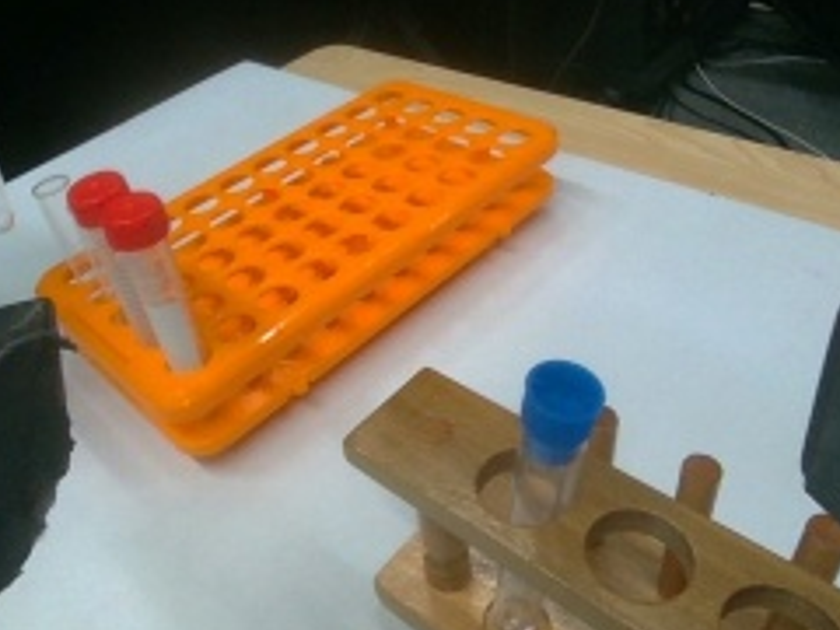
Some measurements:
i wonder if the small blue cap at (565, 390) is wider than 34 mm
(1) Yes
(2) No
(2) No
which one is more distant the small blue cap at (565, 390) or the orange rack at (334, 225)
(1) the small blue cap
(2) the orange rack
(2) the orange rack
